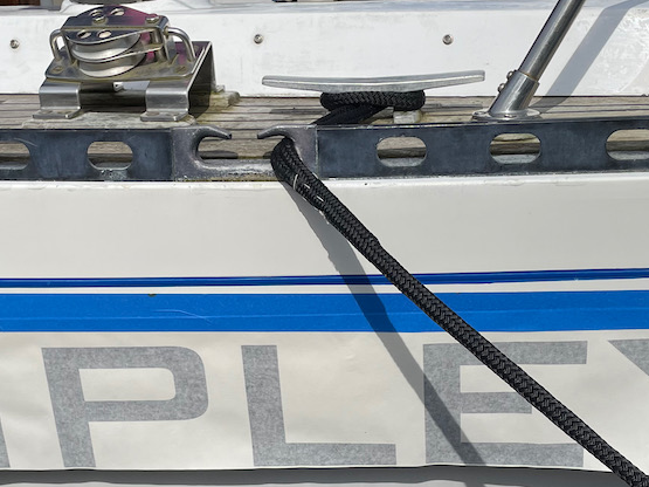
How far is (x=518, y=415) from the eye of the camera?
225 centimetres

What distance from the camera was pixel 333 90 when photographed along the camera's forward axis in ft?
7.10

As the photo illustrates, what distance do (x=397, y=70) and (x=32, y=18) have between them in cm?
91

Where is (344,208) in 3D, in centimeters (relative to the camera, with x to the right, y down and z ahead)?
(4, -6, 197)

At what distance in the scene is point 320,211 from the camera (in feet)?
6.66

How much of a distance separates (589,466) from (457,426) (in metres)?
0.30

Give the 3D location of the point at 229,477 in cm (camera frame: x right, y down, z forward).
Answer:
(-21, 53, 237)

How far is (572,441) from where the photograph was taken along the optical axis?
2.28m

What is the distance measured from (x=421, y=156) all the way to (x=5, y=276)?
0.89 meters

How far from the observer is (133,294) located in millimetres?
2176

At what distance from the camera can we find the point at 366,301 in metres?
2.18

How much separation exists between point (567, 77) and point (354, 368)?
83 cm

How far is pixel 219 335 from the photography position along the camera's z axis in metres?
2.20

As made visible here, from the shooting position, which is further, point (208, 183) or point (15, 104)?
point (15, 104)

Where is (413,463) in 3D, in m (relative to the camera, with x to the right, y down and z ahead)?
(0.19, 0.48, 2.31)

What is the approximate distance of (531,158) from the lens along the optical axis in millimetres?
2078

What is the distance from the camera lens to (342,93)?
2155 millimetres

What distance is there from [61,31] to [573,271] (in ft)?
3.95

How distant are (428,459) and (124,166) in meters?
0.90
